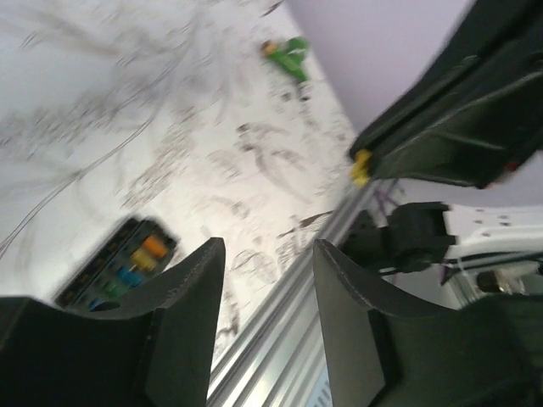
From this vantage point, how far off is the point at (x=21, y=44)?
11.0 inches
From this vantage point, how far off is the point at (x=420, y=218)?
17.1 inches
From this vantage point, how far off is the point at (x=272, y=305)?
15.3 inches
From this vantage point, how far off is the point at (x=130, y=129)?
12.8 inches
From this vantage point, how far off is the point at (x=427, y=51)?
23.7 inches
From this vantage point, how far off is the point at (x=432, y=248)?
16.3 inches
